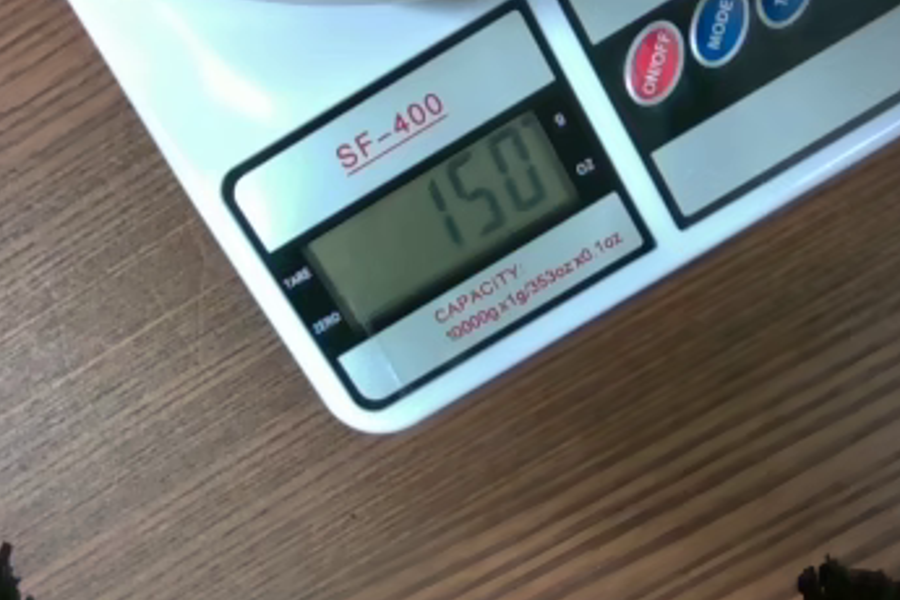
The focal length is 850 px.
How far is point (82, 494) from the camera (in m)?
0.190
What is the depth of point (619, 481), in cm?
19.0
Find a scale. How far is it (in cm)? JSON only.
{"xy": [465, 160], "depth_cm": 16.3}
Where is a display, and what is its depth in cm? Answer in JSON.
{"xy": [423, 236], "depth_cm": 16.5}
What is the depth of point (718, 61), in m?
0.162
